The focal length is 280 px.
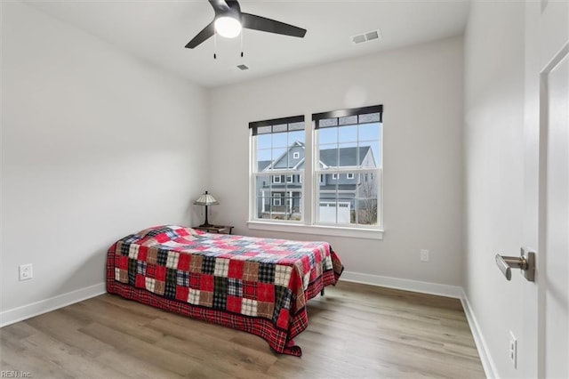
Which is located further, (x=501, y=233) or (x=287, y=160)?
(x=287, y=160)

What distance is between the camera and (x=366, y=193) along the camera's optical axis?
11.3ft

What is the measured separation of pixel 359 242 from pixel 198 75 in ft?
10.5

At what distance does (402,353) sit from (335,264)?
109 cm

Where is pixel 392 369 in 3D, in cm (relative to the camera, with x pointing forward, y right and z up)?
(177, 70, -116)

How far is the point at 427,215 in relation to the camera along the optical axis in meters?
3.07

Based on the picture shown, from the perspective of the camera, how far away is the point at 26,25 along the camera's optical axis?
2.45m

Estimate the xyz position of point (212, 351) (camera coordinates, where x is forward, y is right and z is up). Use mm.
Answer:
(1960, -510, -1156)

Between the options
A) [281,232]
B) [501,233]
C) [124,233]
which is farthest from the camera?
[281,232]

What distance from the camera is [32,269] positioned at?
2.51m

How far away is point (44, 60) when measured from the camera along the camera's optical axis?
2580mm

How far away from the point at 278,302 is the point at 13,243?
2357 mm

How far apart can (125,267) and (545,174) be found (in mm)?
3347

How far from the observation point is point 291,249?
2.66 metres

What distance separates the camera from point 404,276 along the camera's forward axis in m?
3.17

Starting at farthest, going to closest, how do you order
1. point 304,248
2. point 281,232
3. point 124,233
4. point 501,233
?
point 281,232
point 124,233
point 304,248
point 501,233

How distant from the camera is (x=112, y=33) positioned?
2.91 metres

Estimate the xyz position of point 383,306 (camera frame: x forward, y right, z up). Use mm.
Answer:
(2699, 973, -1147)

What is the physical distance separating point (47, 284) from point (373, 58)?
4198 mm

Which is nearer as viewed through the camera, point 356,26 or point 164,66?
point 356,26

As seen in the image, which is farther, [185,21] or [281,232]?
[281,232]

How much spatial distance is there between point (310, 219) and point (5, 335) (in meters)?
3.07

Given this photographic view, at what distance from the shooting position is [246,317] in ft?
7.29
